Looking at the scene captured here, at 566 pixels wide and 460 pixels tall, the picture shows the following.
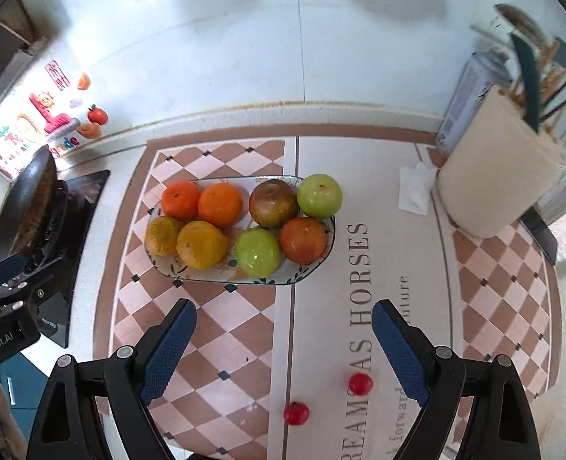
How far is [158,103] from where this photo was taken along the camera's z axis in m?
0.378

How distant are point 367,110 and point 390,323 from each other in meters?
0.405

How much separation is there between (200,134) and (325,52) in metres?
0.286

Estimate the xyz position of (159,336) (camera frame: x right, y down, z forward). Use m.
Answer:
(-0.048, 0.041, 0.077)

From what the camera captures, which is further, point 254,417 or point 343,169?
point 343,169

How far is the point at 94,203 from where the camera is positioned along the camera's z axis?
40.5 cm

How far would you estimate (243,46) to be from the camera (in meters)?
0.287

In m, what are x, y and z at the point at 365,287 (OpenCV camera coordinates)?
(0.107, 0.075, 0.296)

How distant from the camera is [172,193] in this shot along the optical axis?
0.316m

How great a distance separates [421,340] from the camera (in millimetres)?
72

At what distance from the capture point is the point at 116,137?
432 millimetres

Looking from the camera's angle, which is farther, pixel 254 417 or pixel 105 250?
pixel 105 250

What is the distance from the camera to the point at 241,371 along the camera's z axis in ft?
0.871

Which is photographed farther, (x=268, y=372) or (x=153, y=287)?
(x=153, y=287)

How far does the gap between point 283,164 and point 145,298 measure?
30.8cm

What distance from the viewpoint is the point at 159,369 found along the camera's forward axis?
0.228ft

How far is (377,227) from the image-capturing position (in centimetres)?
32.9

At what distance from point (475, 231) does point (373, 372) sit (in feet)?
0.860

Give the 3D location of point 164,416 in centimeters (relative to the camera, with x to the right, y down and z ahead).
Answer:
(-17.1, 26.6, 23.7)

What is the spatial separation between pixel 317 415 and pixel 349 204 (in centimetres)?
29.7

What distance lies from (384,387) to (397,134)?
0.425m
